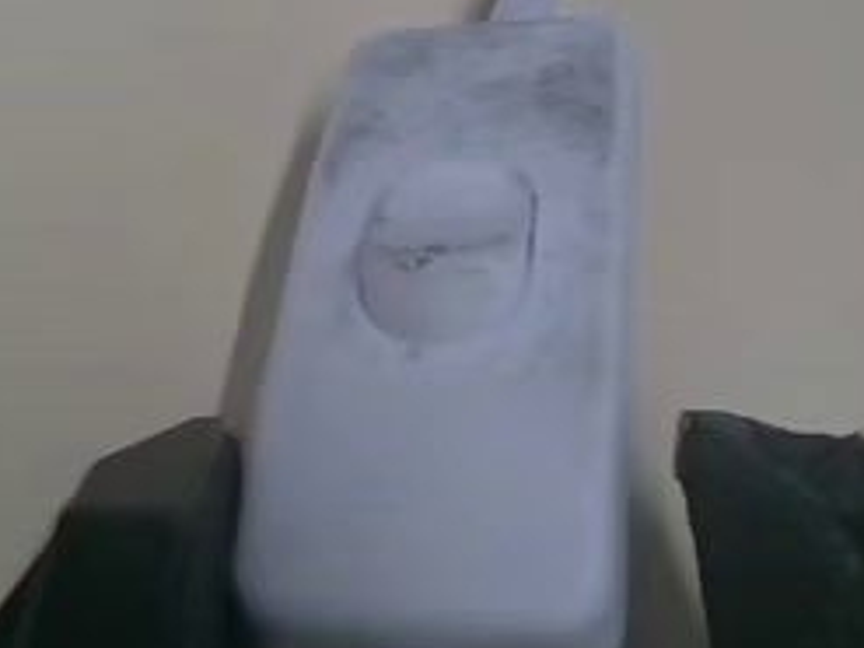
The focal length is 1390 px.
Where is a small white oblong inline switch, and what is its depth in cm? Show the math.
Location: (445, 239)
Opposite edges: (358, 253), (529, 253)
Apparent size = 529 - 358 = 171 px
Actual size ≈ 1.2 cm
Depth = focal length * actual size / apparent size = 1390 * 1.2 / 171 = 9.8 cm
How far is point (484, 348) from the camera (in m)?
0.095
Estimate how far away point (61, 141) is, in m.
0.117
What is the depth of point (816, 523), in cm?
7.7
